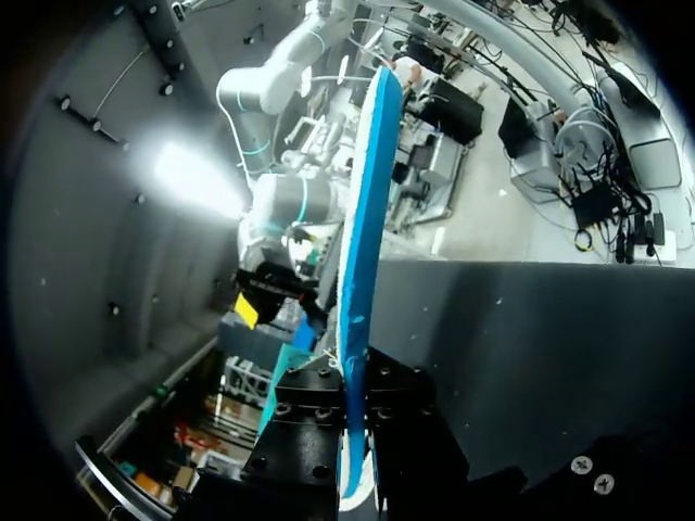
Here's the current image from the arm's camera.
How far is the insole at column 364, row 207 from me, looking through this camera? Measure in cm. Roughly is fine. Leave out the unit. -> 6
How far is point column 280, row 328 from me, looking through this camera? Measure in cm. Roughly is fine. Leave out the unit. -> 196
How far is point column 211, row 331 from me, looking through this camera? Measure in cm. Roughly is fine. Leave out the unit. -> 427
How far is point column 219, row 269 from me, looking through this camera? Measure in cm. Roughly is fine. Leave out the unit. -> 434
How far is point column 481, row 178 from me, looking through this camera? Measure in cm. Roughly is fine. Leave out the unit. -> 143
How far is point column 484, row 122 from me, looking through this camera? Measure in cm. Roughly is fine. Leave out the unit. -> 151
